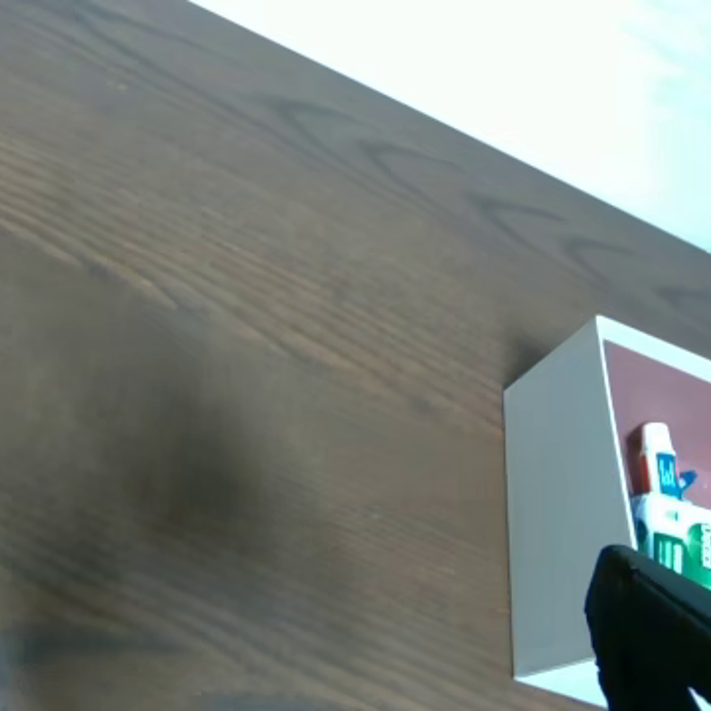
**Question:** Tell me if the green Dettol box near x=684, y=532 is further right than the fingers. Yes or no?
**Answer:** Yes.

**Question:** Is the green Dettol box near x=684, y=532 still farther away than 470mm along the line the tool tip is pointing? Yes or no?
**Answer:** No.

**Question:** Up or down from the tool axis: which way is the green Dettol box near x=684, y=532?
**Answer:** Down.

